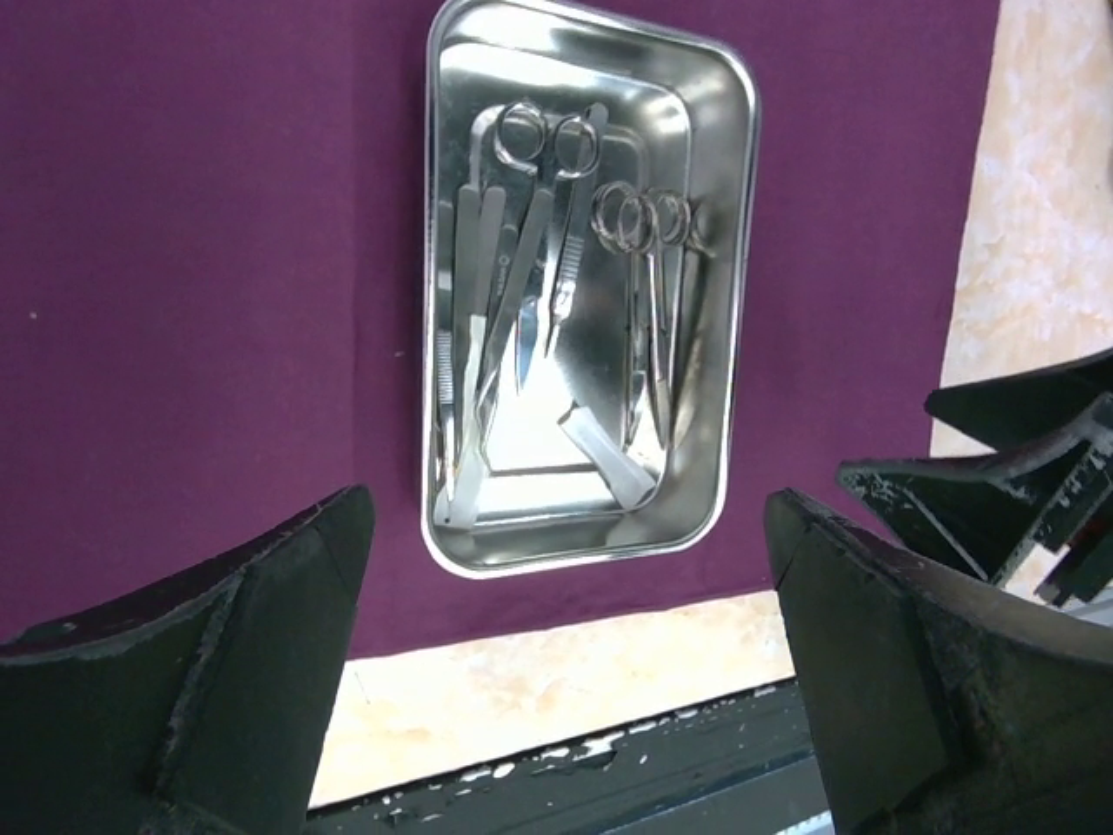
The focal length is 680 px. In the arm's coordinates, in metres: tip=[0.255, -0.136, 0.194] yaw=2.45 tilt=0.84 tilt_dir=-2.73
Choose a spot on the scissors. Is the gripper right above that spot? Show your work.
Scissors: at (653, 287)
Spot straight below the gripper: (396, 412)
Error right in the image ≈ 0.137 m
Error up in the image ≈ 0.057 m
Image right, in the arm's axes = (cos(yaw), sin(yaw)) = (cos(2.45), sin(2.45)) = (-0.770, 0.638)
Image up, in the arm's axes = (-sin(yaw), cos(yaw)) = (-0.638, -0.770)
Move = error right × image right + error up × image up = 0.137 × (-0.770, 0.638) + 0.057 × (-0.638, -0.770) = (-0.142, 0.044) m
Goal = tip + move = (0.255, -0.136) + (-0.142, 0.044) = (0.113, -0.092) m
Length of the move = √((-0.142)² + 0.044²) = 0.149 m
Lined up (within 0.02 m)? 0.149 ≥ 0.02, so no
